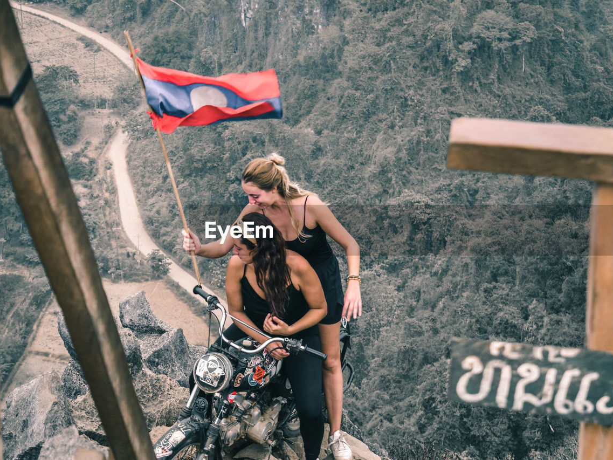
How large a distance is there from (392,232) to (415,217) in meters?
0.95

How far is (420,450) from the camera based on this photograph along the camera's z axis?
806cm

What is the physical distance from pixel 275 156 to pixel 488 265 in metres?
14.6

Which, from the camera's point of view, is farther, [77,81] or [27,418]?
[77,81]

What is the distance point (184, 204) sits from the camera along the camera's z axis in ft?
82.6

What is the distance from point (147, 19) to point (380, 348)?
29777 millimetres

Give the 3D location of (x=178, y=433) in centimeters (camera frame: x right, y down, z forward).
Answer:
(-60, 95, 280)

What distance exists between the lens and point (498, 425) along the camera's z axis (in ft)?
37.8

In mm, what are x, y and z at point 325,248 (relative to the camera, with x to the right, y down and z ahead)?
(103, 98, 3210)

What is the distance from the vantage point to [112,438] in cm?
165

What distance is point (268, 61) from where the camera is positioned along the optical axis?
31.9 metres

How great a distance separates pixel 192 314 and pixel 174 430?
19143 mm

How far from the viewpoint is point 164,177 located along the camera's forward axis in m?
27.9

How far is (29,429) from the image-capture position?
3.88 meters

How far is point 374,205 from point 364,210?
1.54ft

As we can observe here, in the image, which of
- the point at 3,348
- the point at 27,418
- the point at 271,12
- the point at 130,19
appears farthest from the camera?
the point at 130,19

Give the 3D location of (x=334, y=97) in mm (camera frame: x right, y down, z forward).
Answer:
(1303, -6183, 28008)

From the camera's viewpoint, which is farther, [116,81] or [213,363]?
[116,81]

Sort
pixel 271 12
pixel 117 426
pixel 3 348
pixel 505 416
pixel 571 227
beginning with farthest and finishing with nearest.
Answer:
pixel 271 12
pixel 3 348
pixel 571 227
pixel 505 416
pixel 117 426

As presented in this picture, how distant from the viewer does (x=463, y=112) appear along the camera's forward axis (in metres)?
24.6

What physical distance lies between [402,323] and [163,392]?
12626mm

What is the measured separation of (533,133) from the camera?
1.31 m

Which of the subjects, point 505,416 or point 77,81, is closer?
point 505,416
